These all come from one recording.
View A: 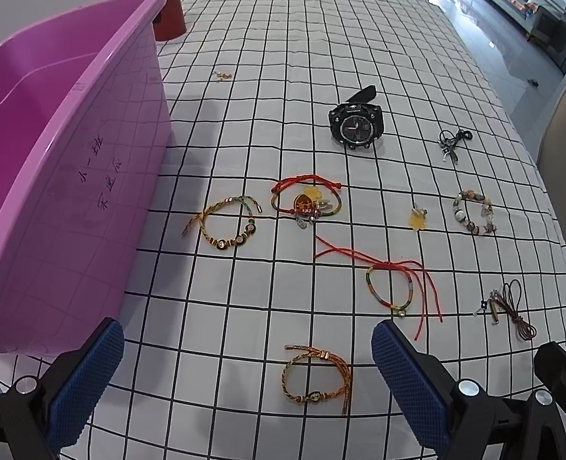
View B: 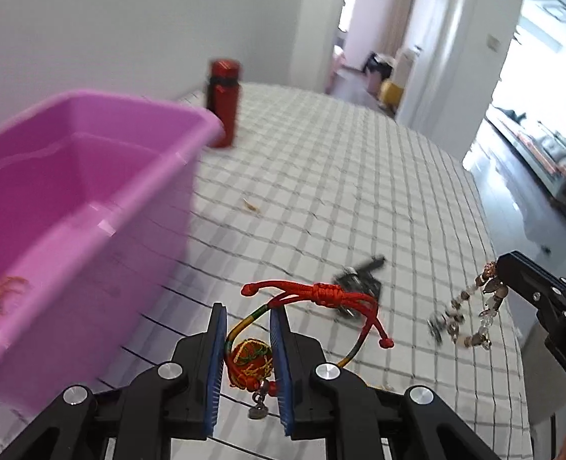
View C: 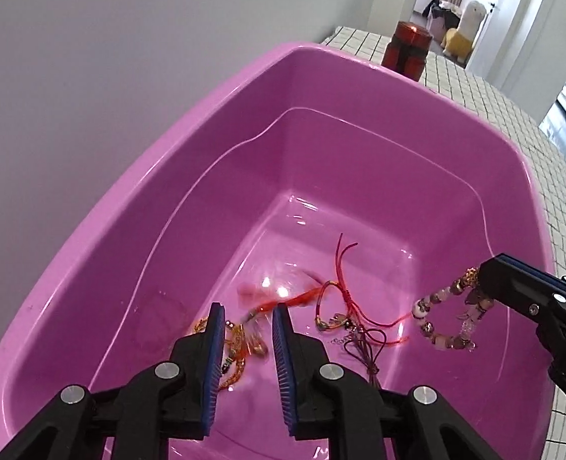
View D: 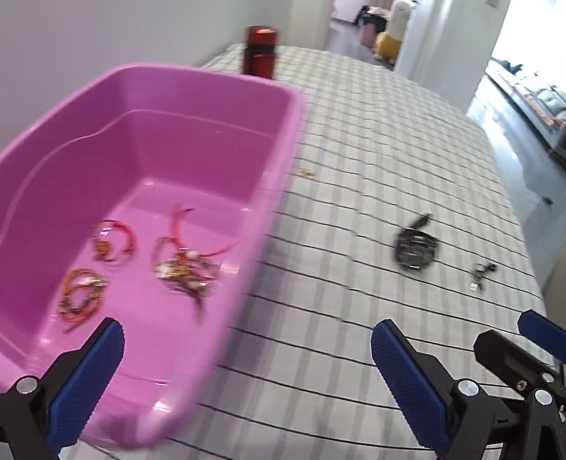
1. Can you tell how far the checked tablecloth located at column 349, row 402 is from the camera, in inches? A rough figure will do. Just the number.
12
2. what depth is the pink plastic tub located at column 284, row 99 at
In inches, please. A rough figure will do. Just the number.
13
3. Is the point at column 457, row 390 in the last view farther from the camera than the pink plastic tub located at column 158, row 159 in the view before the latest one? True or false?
False
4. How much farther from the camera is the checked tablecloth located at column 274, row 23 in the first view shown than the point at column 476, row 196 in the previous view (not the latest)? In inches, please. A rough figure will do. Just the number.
10
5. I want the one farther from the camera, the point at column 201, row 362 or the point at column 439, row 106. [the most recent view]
point at column 439, row 106
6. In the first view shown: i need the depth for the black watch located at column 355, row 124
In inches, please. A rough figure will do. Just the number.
13
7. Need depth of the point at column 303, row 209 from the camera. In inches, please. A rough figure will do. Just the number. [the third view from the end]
21
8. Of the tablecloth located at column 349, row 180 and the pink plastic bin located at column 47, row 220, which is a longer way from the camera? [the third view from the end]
tablecloth
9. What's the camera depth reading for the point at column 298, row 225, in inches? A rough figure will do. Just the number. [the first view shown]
12
